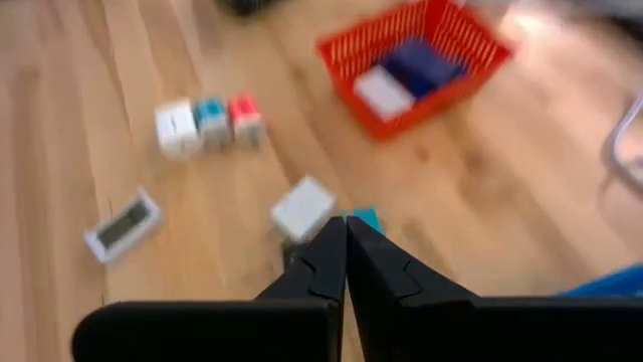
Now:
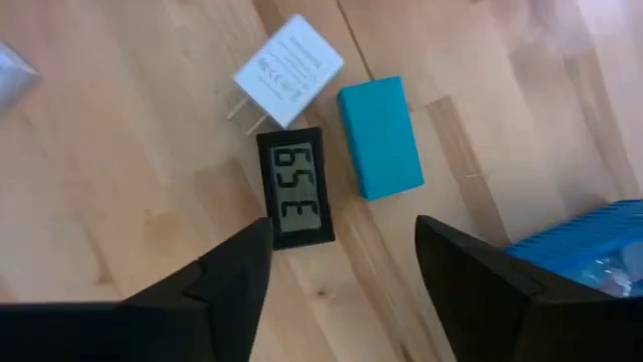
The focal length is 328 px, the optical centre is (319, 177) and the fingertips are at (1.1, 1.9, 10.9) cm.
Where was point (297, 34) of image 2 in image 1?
[305, 189]
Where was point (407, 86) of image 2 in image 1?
[381, 211]
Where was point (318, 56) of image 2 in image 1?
[317, 199]
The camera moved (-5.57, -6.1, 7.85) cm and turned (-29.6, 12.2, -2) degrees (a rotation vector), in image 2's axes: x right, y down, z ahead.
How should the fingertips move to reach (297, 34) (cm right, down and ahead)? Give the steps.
In image 1: (305, 189)
Lens distortion: small
Corrected for the turn = (305, 189) rotated by (29.6, -12.2, 2) degrees = (228, 1)
Disparity in x = 228 - 297 = -69 px
Pixels from centre = 228 - 319 = -91 px
Depth = (focal length * move right - pixels from centre * move ahead) / disparity = (328 * (-5.57) - (-91) * 7.85) / (-69) = (-1826.96 - (-714.35)) / (-69) = -1112.61 / (-69) = 16.1 cm
Right of the camera = (x - centre x) * depth / focal length = (297 - 319) * 16.1 / 328 = -1.1 cm
Down from the camera = (y - centre y) * depth / focal length = (34 - 177) * 16.1 / 328 = -7.0 cm
Offset = (right, down, depth) - fingertips = (-1.1, -7.0, 16.1) - (1.1, 1.9, 10.9) = (-2.2, -8.9, 5.2) cm
Would the fingertips close on that exact spot? no
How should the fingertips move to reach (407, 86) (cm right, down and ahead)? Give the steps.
In image 1: (381, 211)
Lens distortion: small
Corrected for the turn = (381, 211) rotated by (29.6, -12.2, 2) degrees = (313, 35)
Disparity in x = 313 - 407 = -94 px
Pixels from centre = 313 - 319 = -6 px
Depth = (focal length * move right - pixels from centre * move ahead) / disparity = (328 * (-5.57) - (-6) * 7.85) / (-94) = (-1826.96 - (-47.1)) / (-94) = -1779.86 / (-94) = 18.9 cm
Right of the camera = (x - centre x) * depth / focal length = (407 - 319) * 18.9 / 328 = 5.1 cm
Down from the camera = (y - centre y) * depth / focal length = (86 - 177) * 18.9 / 328 = -5.2 cm
Offset = (right, down, depth) - fingertips = (5.1, -5.2, 18.9) - (1.1, 1.9, 10.9) = (4.0, -7.1, 8.0) cm
Would the fingertips close on that exact spot? no
